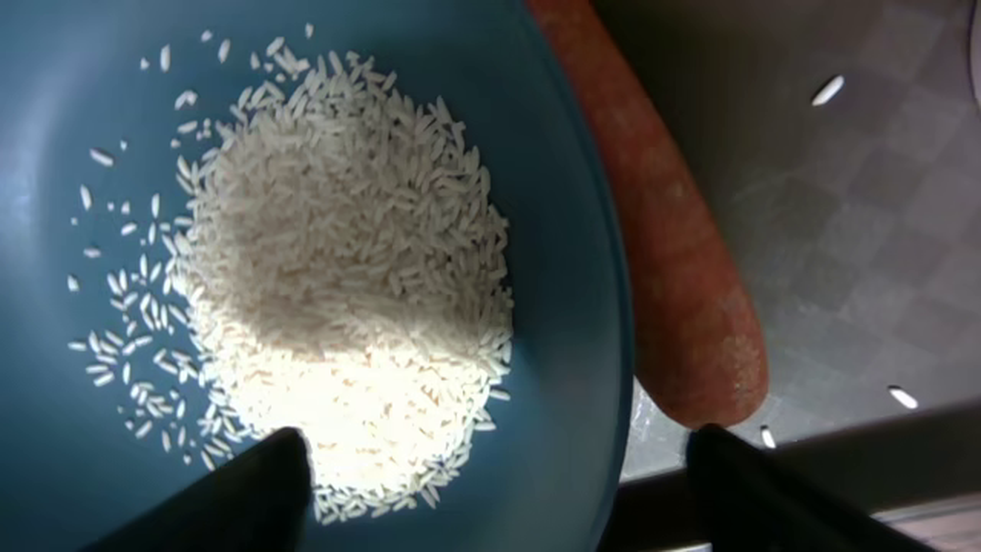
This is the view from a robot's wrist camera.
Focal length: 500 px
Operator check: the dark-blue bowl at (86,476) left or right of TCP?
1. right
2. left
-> 2
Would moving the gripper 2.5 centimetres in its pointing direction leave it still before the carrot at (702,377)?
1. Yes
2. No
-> 2
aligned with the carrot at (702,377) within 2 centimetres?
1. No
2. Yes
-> 1
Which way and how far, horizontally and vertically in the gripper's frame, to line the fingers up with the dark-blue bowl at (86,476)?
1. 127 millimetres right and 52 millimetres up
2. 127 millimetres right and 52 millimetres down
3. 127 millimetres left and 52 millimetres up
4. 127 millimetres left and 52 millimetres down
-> 4
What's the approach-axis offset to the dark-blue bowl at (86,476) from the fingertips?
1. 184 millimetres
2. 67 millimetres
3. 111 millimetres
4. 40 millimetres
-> 4
